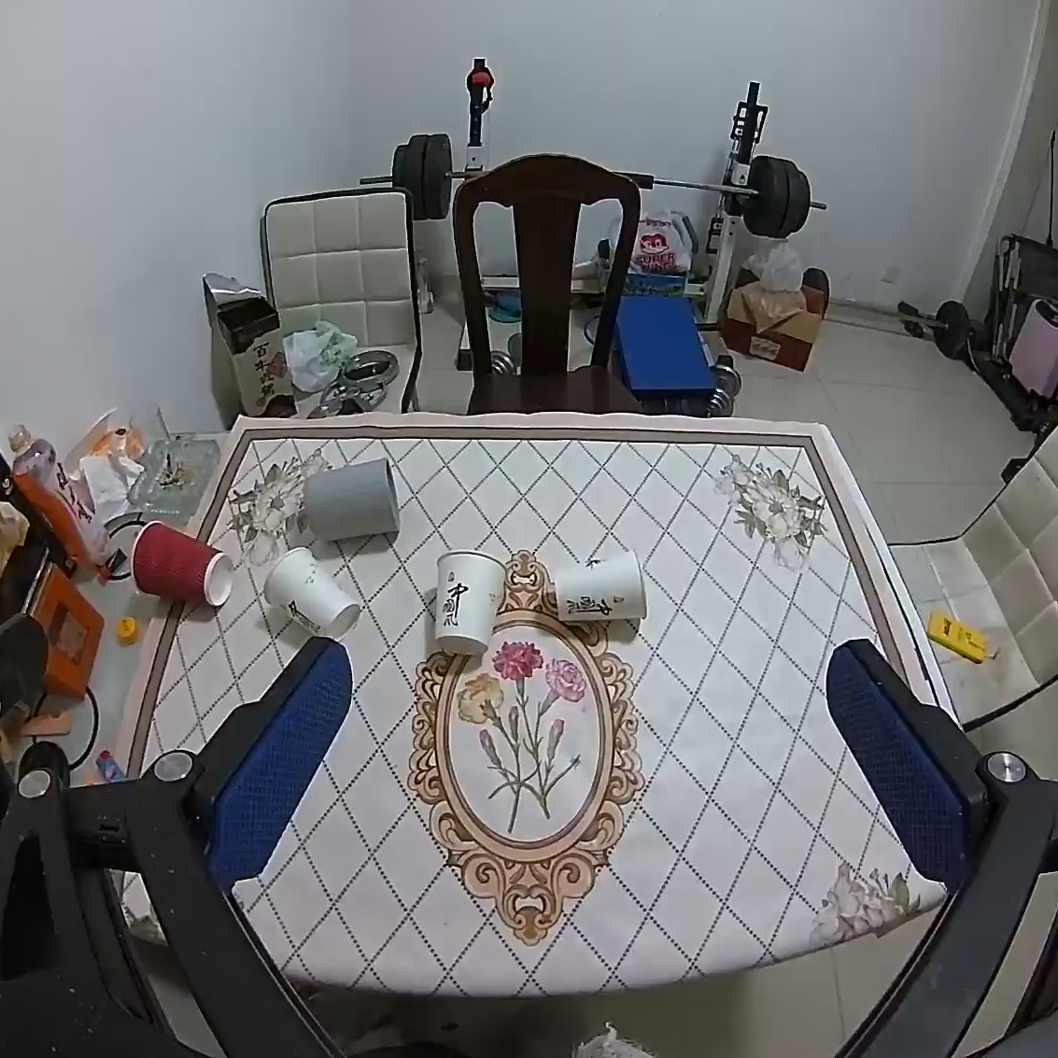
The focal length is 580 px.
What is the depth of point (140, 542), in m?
0.51
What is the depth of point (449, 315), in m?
2.40
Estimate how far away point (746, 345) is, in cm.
230.4
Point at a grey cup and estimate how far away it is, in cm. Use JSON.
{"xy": [345, 503], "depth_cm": 60.2}
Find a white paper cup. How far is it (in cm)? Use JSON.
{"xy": [470, 579], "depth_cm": 55.6}
